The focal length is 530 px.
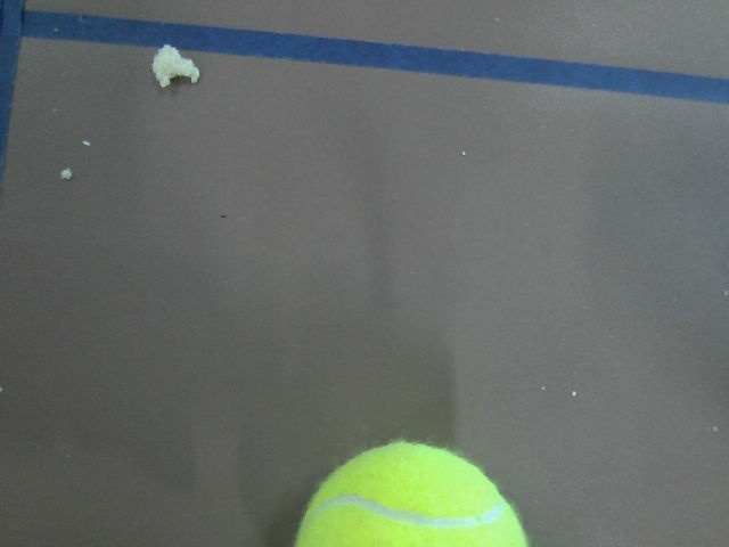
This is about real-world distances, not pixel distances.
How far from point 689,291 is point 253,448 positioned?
6.71 inches

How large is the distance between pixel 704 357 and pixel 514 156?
0.10 m

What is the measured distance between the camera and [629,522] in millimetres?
191

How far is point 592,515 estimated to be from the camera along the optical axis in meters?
0.19

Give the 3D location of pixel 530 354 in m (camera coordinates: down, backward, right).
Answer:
(0.029, -0.193, 0.060)

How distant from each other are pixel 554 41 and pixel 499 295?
0.10m

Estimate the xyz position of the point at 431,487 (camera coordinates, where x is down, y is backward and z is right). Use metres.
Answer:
(0.056, -0.140, 0.018)

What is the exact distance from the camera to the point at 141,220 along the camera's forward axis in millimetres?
190

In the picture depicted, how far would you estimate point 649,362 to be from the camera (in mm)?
195

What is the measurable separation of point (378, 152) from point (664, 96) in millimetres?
112

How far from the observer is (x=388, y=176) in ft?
0.64

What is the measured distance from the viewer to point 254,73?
195mm

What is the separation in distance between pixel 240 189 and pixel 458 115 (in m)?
0.09

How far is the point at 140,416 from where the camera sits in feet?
0.61

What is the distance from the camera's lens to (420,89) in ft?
0.65

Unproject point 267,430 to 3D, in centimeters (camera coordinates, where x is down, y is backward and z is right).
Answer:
(5.5, -18.7, -3.4)

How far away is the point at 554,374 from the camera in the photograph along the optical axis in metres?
0.19

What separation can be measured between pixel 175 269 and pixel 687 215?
0.19 meters
